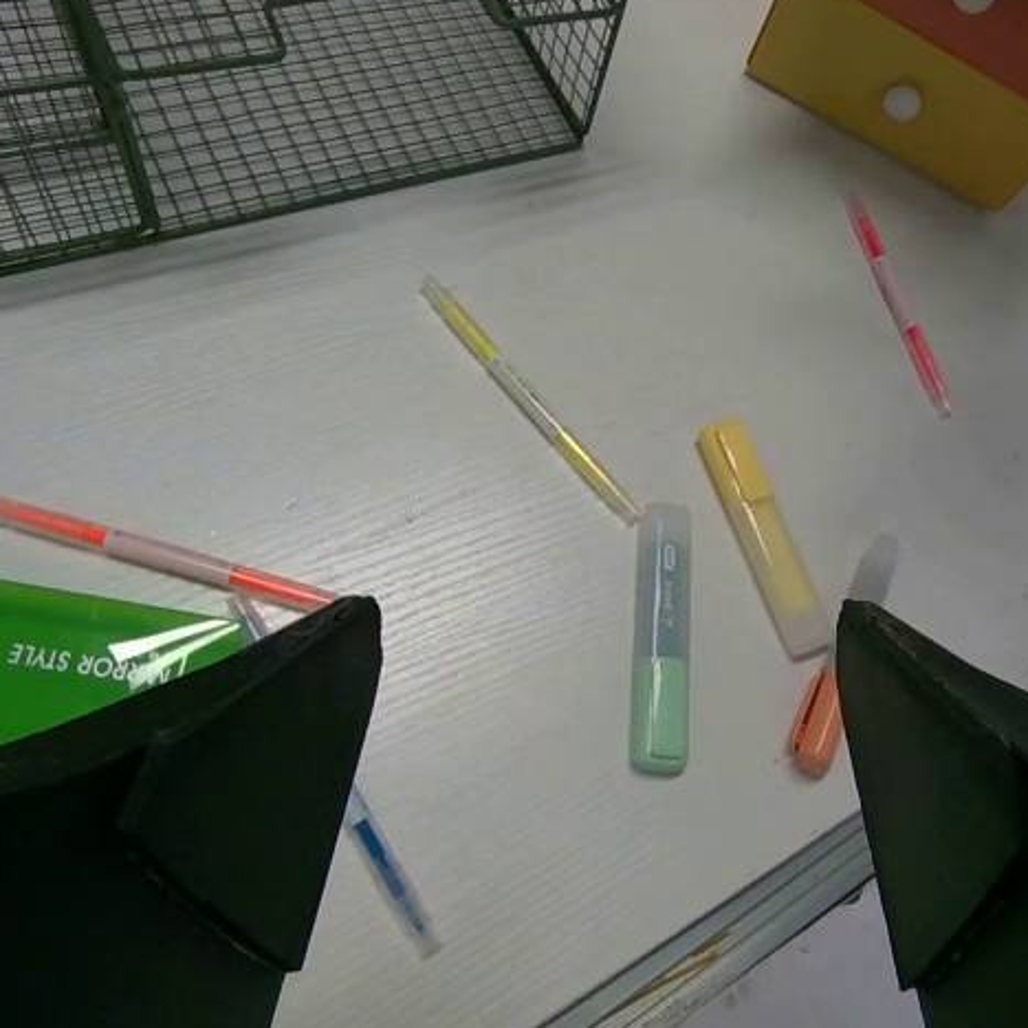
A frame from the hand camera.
- Scanning sideways across the image, starting from which edge, left or right, would the yellow highlighter at x=727, y=447 turn up sooner?
- right
- Turning the picture 90 degrees clockwise into portrait, which half would hold the yellow highlighter at x=727, y=447, the bottom or top?
- bottom
